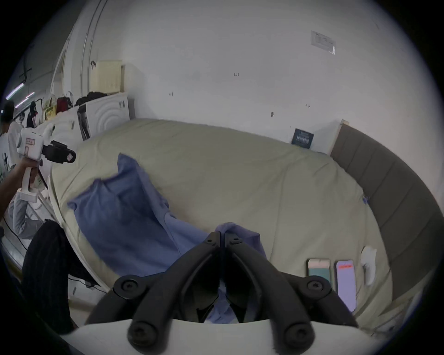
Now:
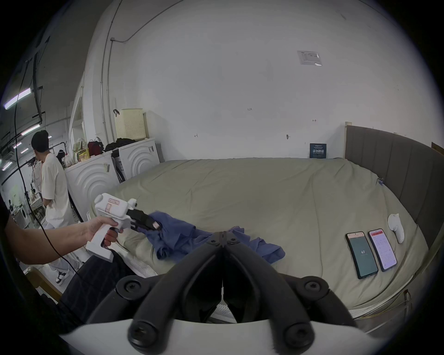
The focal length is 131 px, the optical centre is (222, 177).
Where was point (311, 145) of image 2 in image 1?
[297, 130]
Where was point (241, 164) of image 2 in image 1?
[210, 133]
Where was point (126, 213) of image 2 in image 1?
moved
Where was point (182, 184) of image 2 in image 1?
[136, 148]
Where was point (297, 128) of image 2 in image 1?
[286, 108]
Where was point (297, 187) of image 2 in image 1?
[265, 176]
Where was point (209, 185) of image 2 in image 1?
[162, 153]
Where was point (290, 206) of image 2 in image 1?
[246, 201]
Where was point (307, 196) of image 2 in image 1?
[273, 192]
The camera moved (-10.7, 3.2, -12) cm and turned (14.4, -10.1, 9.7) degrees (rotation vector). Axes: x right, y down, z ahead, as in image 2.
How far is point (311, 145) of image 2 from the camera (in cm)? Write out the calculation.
Match in image 1: (297, 130)
Lens distortion: too large to triangulate
Estimated depth ≈ 102.5 cm
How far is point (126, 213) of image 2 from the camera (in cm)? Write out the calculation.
Match in image 1: it moved, so can't triangulate
Estimated depth ≈ 31.2 cm
